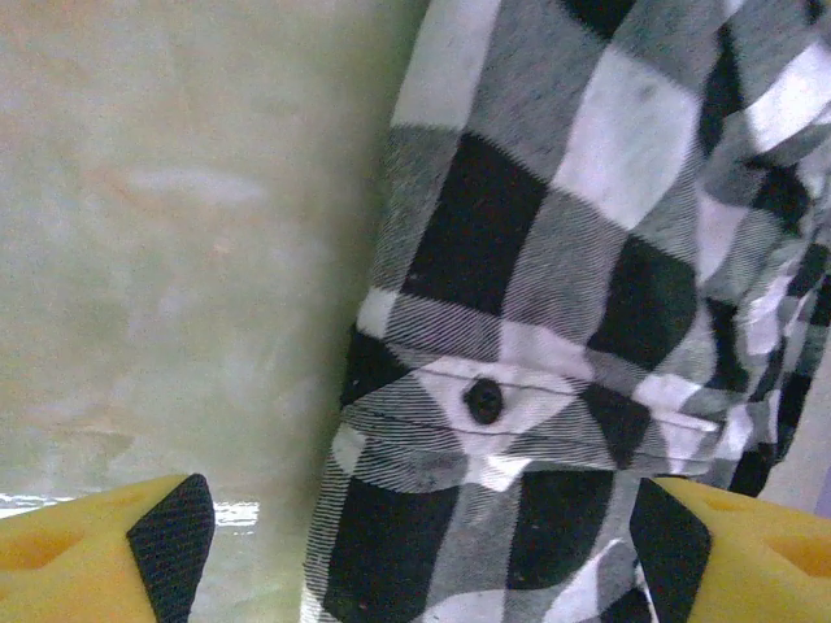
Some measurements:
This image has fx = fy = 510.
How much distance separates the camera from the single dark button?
I'd estimate 14.0 centimeters.
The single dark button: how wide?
1.1 centimeters wide.
